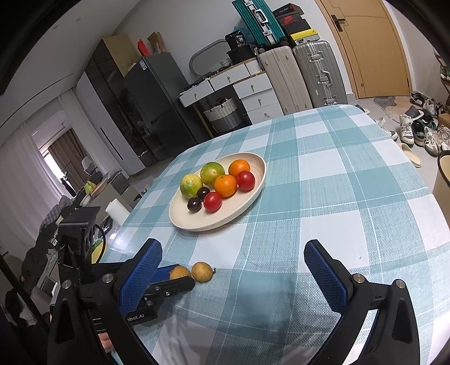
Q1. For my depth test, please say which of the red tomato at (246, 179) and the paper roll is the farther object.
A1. paper roll

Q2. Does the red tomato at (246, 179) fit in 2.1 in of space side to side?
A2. Yes.

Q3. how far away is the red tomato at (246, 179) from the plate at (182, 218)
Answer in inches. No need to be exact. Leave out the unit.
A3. 5

